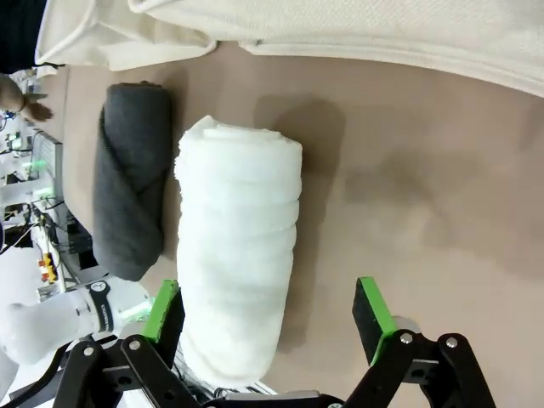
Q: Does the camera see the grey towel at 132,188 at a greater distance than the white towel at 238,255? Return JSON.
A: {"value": true}
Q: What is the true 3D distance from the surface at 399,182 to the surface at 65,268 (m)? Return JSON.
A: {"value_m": 1.792}
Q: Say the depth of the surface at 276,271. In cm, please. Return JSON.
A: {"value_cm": 21.0}
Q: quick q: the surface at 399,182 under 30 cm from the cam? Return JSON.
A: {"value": true}
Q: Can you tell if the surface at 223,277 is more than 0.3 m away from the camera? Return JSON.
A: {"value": false}
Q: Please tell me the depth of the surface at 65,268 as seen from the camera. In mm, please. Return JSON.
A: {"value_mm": 1429}
